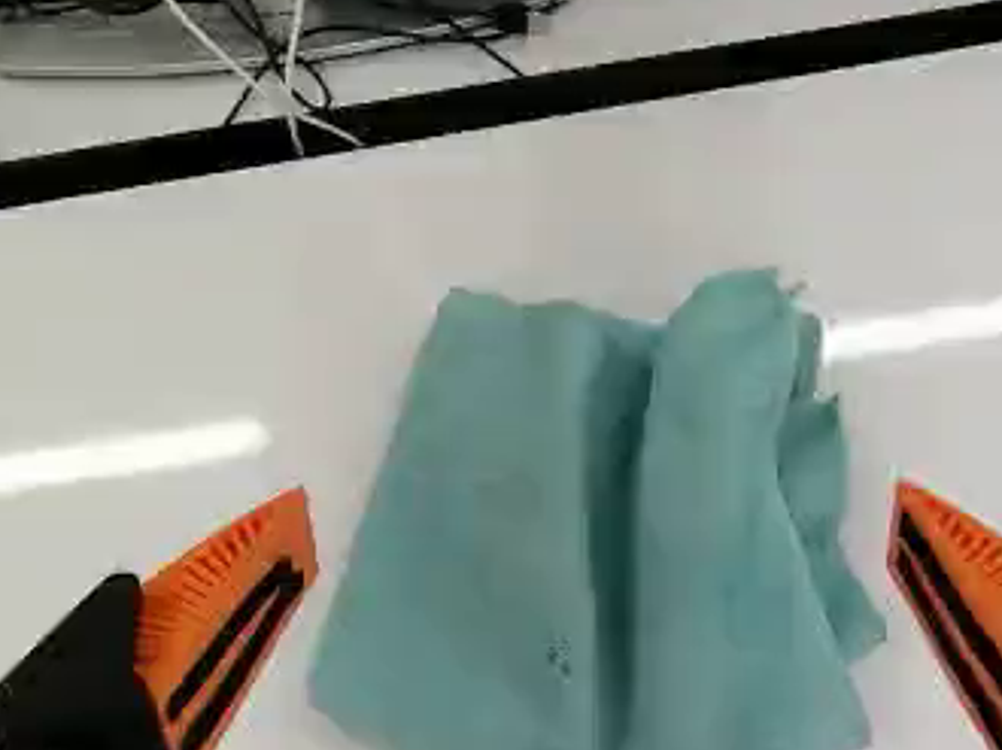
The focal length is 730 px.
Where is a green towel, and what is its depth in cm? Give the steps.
Pixel: (602, 608)
Opposite edges: (348, 571), (836, 539)
Apparent size = √((836 − 348)² + (571 − 539)²) = 489 px
Real size ≈ 19.8 cm
Depth = focal length × real size ÷ apparent size = 730 × 19.8 ÷ 489 = 29.6 cm
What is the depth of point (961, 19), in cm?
42.6
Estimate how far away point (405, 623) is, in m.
0.28
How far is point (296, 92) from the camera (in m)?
0.39
